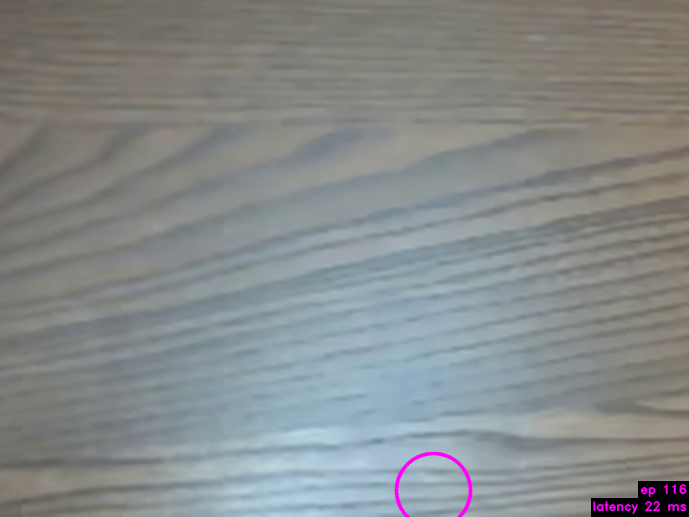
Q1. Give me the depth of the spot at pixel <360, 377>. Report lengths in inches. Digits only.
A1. 15.5

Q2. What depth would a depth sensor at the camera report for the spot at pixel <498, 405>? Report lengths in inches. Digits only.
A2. 15.7

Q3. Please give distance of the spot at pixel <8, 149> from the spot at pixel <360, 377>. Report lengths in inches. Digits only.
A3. 5.8

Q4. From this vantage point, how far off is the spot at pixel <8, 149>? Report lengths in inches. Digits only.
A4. 15.6

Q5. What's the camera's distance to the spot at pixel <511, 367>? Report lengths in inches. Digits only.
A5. 15.9

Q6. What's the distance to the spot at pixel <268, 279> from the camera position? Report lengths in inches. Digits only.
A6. 15.7

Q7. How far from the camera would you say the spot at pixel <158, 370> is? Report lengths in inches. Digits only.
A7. 15.1

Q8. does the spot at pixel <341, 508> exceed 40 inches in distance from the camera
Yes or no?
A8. no

